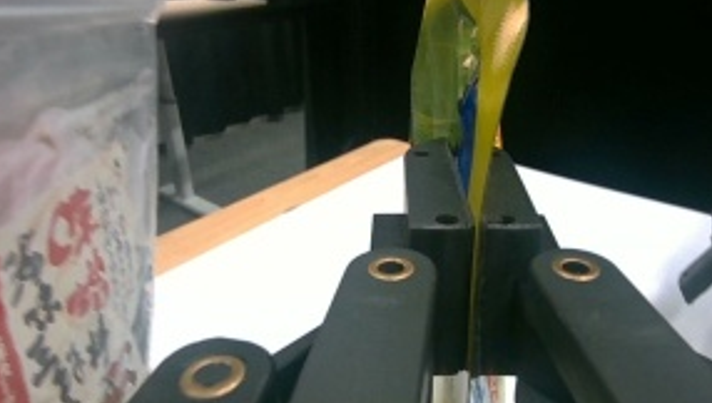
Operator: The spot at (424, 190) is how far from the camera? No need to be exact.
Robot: 4 inches
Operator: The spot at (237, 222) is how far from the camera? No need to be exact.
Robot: 24 inches
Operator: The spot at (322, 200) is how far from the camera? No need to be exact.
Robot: 24 inches
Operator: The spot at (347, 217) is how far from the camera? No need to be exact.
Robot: 23 inches
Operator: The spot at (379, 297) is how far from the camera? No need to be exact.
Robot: 3 inches
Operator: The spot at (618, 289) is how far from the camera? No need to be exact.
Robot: 3 inches
